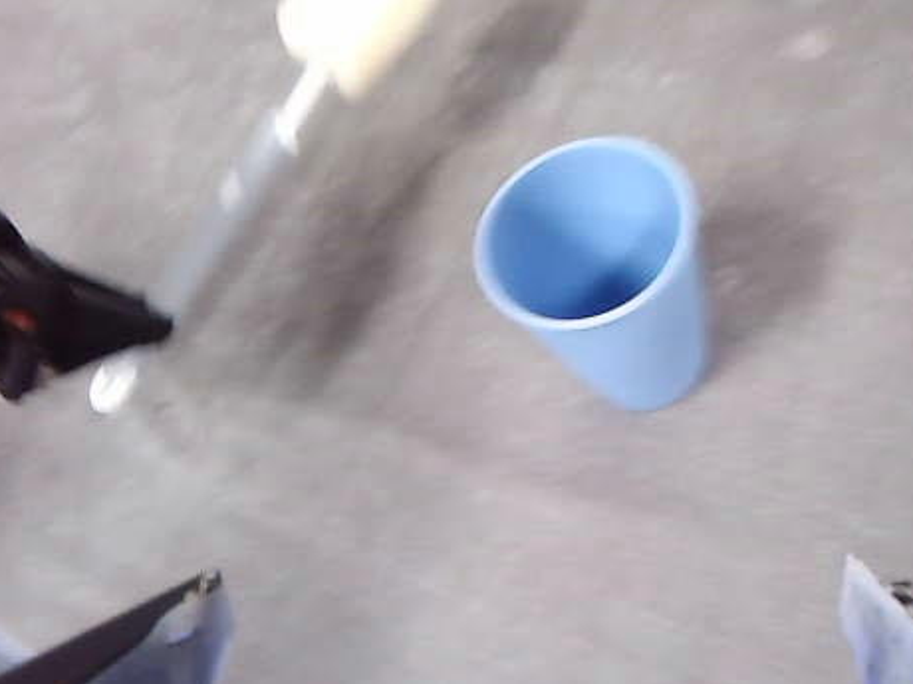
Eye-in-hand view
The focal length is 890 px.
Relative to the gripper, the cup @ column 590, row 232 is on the right.
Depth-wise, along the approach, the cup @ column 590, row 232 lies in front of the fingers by 27.2 cm.
